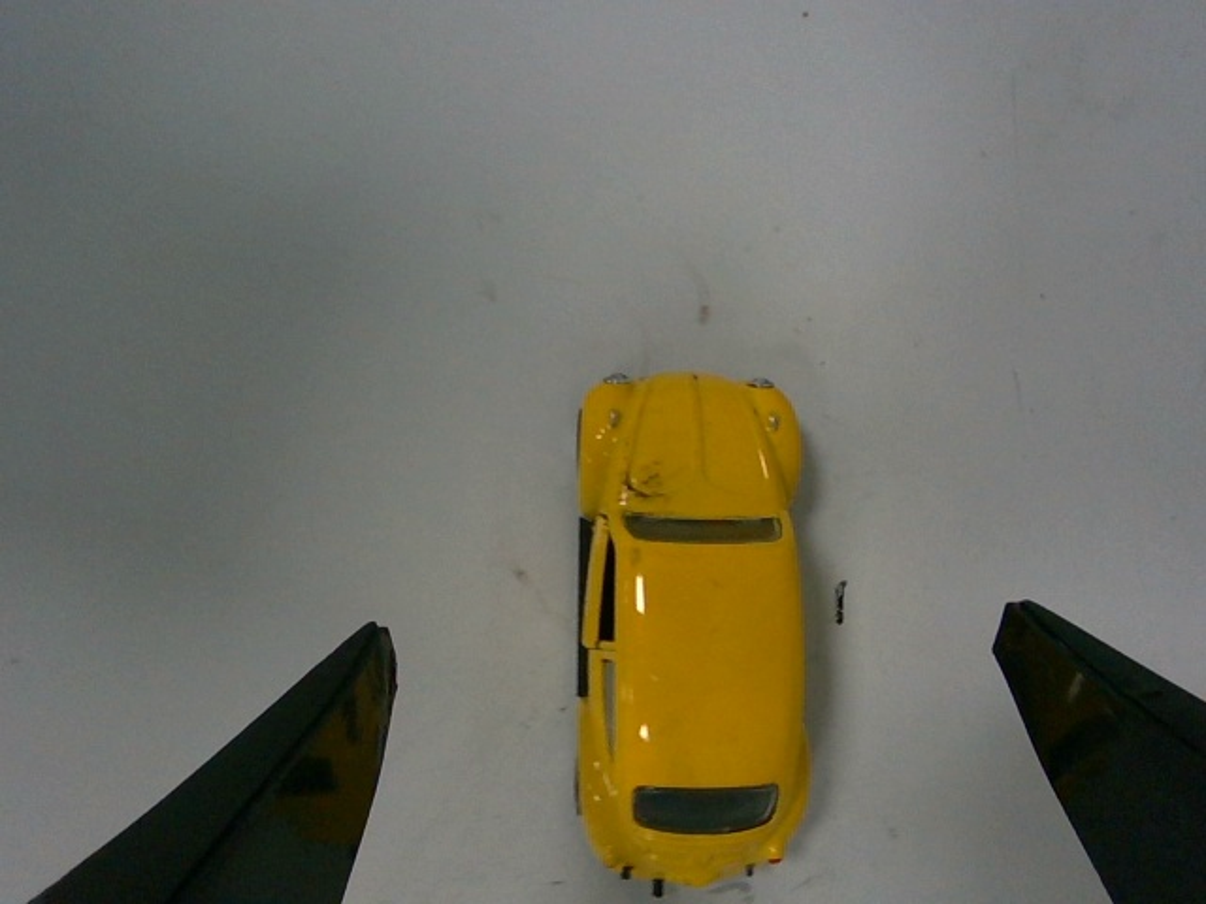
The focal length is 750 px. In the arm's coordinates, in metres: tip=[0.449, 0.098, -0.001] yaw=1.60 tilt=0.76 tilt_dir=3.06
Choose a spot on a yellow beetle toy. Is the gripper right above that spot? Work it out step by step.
Yellow beetle toy: pixel (696, 641)
Where the gripper would land: (626, 631)
Gap right in the picture ≈ 0.012 m
Gap up in the picture ≈ -0.002 m
Picture right, in the arm's axes = (cos(yaw), sin(yaw)) = (cos(1.60), sin(1.60)) = (-0.029, 1.000)
Picture up, in the arm's axes = (-sin(yaw), cos(yaw)) = (-1.000, -0.029)
Move = gap right * picture right + gap up * picture up = 0.012 * (-0.029, 1.000) + (-0.002) * (-1.000, -0.029) = (0.002, 0.012) m
Goal = tip + move = (0.449, 0.098) + (0.002, 0.012) = (0.451, 0.110) m
Length of the move = sqrt(0.002^2 + 0.012^2) = 0.012 m
Lined up (within 0.02 m)? 0.012 < 0.02, so yes
